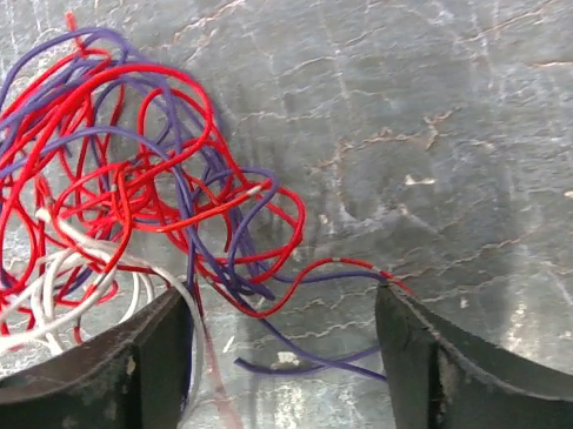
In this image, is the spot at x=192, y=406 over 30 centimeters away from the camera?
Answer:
no
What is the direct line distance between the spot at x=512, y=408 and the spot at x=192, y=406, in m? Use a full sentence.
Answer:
A string stretched from the spot at x=512, y=408 to the spot at x=192, y=406 would measure 0.137 meters.
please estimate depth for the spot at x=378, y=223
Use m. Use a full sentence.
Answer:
From the viewpoint of this photo, the spot at x=378, y=223 is 0.153 meters away.
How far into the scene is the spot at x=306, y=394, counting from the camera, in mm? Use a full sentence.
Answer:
In camera coordinates, the spot at x=306, y=394 has a depth of 159 millimeters.
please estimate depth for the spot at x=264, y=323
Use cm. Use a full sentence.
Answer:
From where the picture was taken, the spot at x=264, y=323 is about 16.4 centimeters away.
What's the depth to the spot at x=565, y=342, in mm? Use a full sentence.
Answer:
In camera coordinates, the spot at x=565, y=342 has a depth of 135 millimeters.
